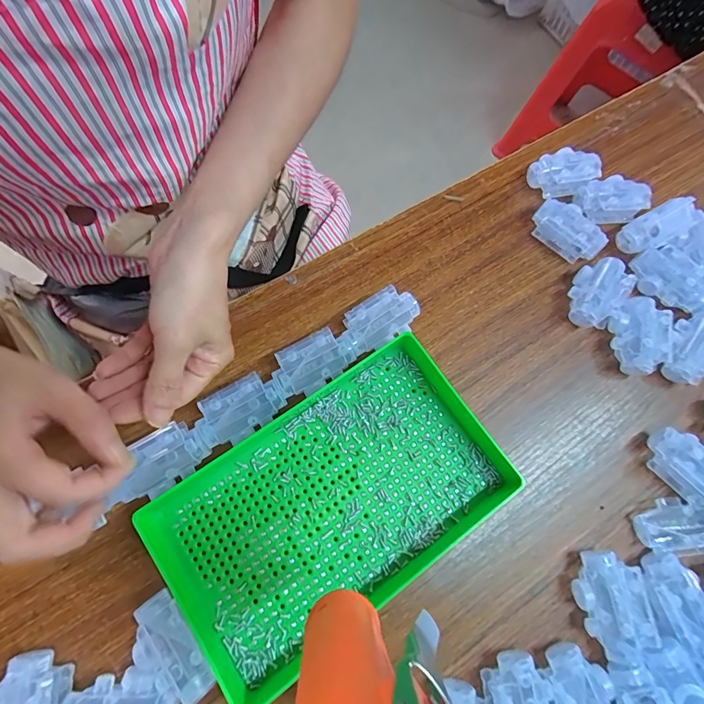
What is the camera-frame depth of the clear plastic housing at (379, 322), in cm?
34.9
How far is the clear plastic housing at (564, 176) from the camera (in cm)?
41.0
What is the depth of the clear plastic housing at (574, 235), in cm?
39.3
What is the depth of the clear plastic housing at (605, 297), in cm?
37.4
